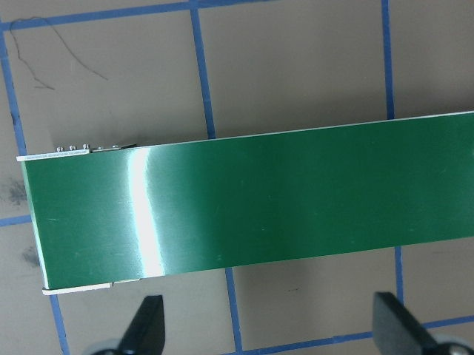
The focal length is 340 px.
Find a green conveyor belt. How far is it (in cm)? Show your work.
Pixel: (132, 214)
Endpoints: (247, 137), (262, 262)
Size in pixels = √((262 - 247)² + (262 - 137)²) = 126 px
True size ≈ 14.9 cm
Distance = focal length · true size / size in pixels = 340 · 14.9 / 126 = 40.2 cm
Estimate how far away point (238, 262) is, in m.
0.41
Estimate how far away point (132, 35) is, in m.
0.43
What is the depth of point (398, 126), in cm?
39.8
